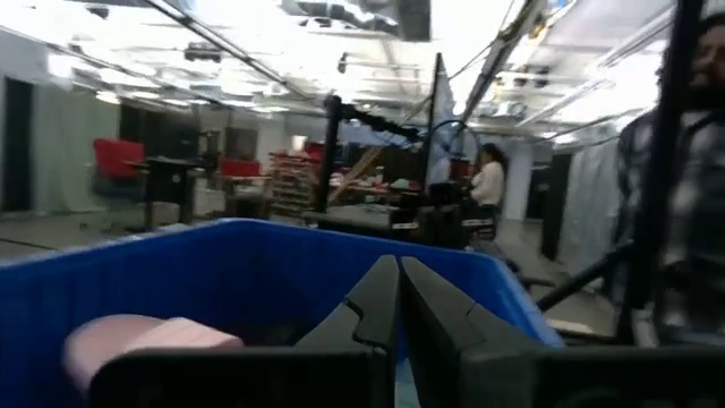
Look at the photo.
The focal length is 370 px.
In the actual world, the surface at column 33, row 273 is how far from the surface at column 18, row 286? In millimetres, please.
12 mm
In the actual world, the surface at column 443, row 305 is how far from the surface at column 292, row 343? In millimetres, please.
416 mm
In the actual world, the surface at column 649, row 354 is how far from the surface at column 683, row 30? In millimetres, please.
689 mm
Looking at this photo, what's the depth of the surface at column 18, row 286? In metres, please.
0.279 m
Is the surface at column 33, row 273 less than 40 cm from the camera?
yep
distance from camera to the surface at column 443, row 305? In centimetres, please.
7.3 cm
